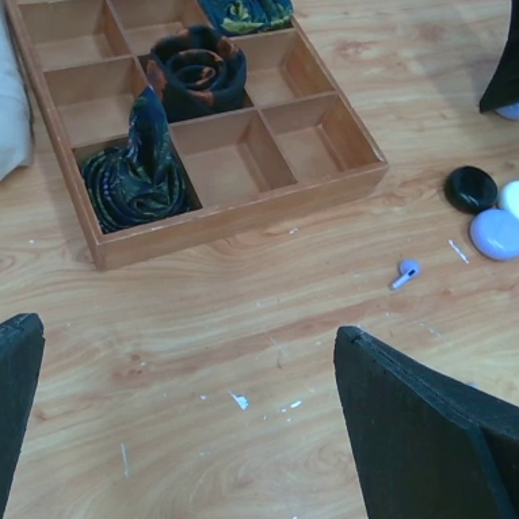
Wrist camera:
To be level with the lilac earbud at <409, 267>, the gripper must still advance 21.4 centimeters.
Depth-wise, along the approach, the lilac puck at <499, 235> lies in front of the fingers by 24.7 centimeters.
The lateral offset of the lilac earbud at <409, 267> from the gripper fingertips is 18.8 centimeters right.
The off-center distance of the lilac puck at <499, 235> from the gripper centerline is 27.4 centimeters right.
